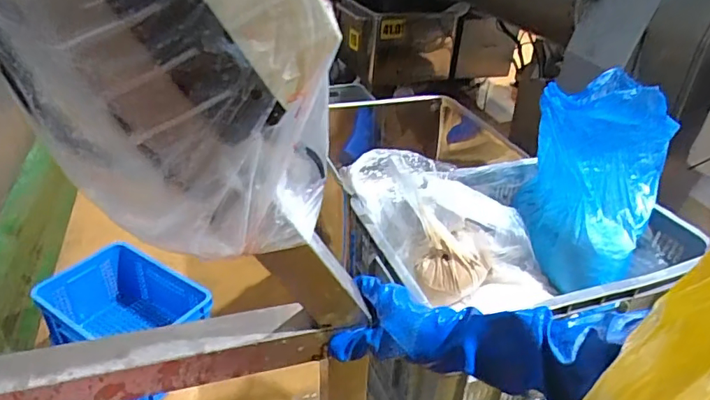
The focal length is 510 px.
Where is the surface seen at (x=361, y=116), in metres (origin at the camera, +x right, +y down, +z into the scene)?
(0.033, -0.416, 2.546)

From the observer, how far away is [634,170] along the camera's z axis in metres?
0.931

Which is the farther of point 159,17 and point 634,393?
point 159,17

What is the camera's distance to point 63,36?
323 mm

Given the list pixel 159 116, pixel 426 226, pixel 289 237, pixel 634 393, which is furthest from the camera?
pixel 426 226

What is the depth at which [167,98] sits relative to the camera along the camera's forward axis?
0.360m

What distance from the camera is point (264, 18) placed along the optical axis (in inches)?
13.62

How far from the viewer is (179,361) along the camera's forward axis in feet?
1.723

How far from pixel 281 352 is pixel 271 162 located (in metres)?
0.238

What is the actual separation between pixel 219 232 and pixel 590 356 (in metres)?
0.359

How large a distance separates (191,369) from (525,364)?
0.340 meters

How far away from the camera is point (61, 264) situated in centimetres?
228.7

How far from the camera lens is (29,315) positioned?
6.614ft

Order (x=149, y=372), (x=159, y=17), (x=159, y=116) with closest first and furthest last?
(x=159, y=17) → (x=159, y=116) → (x=149, y=372)

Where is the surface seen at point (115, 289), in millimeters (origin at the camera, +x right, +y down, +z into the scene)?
(-952, 357, 2034)

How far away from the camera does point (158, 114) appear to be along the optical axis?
1.205 feet

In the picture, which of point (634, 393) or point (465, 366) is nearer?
point (634, 393)

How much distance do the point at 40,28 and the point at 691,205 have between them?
2.055 m

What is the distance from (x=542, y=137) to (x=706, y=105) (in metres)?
1.237

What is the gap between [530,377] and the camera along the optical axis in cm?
49.9

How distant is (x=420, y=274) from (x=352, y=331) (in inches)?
11.16

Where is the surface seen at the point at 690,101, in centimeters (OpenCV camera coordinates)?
(115.9, -34.2, 176.8)

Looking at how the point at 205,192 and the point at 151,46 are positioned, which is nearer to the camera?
the point at 151,46
